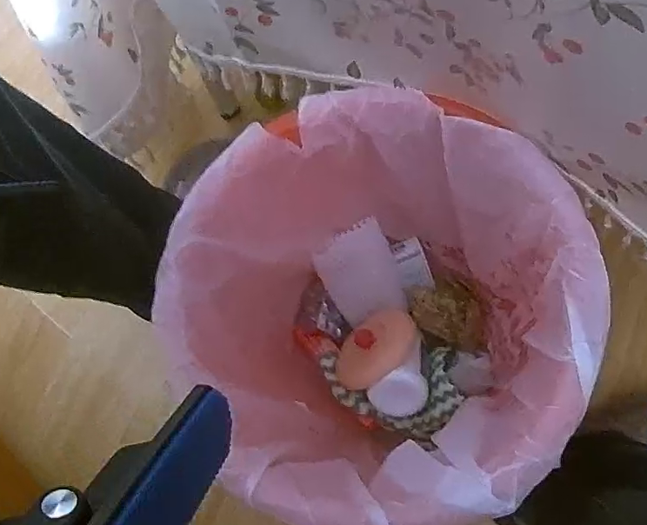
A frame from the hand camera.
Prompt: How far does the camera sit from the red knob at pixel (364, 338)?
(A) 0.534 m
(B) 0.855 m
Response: (A)

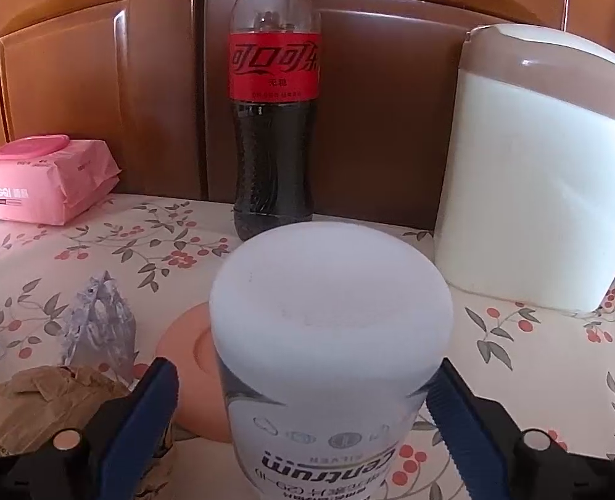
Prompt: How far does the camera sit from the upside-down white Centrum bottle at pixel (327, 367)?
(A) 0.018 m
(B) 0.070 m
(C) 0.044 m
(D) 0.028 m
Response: (B)

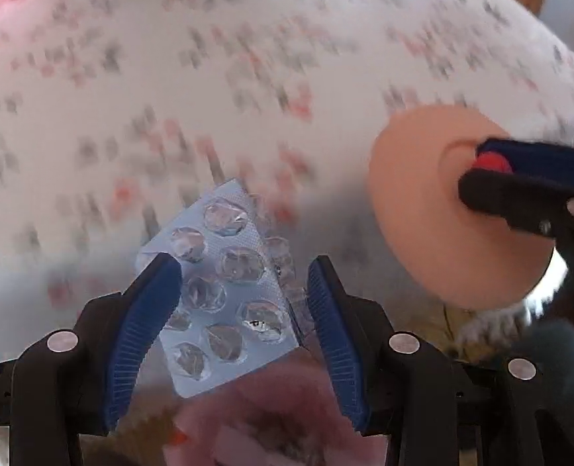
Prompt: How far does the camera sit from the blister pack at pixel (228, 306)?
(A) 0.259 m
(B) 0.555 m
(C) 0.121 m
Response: (C)

